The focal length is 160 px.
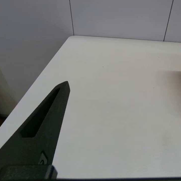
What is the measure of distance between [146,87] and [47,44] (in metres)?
0.540

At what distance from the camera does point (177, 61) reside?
0.539 meters

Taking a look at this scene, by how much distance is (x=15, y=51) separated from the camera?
85.9 cm

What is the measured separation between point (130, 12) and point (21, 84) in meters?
0.715

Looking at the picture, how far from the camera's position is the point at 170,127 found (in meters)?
0.325

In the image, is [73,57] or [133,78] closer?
[133,78]

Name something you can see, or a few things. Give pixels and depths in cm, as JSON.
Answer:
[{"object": "counter", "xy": [121, 106], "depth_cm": 38.5}]

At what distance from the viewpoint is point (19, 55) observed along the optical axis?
2.853 feet

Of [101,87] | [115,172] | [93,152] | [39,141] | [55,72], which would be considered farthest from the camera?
[55,72]

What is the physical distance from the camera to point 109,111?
373 millimetres

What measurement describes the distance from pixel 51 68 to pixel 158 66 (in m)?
0.347

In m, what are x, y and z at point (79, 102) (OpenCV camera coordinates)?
(-0.024, 0.029, 0.401)

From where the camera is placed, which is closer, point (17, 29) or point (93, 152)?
point (93, 152)

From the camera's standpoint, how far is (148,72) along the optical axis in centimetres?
49.4

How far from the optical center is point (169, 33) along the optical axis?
0.641 meters

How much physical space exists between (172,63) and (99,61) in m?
0.253

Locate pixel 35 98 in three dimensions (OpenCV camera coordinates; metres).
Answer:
(-0.130, 0.019, 0.422)

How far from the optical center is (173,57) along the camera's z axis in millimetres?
563
